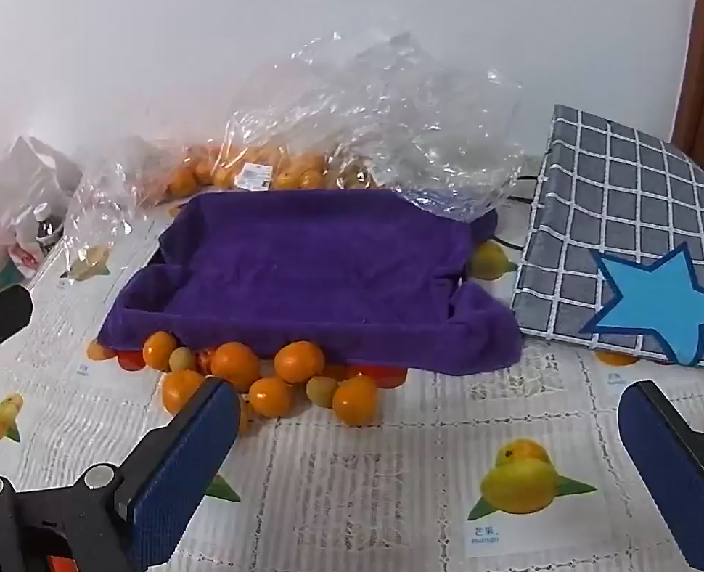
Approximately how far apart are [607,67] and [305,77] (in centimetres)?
43.2

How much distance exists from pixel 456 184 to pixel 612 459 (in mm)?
329

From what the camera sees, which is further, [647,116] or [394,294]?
[647,116]

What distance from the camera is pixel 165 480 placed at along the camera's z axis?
77mm

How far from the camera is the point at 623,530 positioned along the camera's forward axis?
8.79 inches

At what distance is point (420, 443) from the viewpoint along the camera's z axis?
309 millimetres

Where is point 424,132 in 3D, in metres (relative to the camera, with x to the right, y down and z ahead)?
(0.082, -0.179, 0.496)

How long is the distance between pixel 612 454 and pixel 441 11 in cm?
55.4

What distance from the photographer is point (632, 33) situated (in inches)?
18.48

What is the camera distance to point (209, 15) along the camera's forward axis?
1.784 feet

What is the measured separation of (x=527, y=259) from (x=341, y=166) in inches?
10.43

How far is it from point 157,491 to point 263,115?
584 millimetres

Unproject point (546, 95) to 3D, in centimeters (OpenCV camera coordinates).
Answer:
(27.6, -27.7, 56.2)

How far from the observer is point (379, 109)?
522mm

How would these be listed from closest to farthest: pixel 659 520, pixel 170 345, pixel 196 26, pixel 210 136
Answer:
pixel 659 520 < pixel 170 345 < pixel 196 26 < pixel 210 136

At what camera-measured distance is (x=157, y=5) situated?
534 millimetres

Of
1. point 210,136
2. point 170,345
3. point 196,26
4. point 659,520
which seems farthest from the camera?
point 210,136

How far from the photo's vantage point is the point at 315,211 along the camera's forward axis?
515mm

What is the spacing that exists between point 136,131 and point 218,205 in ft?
1.010

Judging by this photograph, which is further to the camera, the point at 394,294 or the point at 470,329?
the point at 394,294

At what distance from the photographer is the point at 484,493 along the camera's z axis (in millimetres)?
270

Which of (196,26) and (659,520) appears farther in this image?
(196,26)

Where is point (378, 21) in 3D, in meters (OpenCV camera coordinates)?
(0.024, -0.356, 0.530)
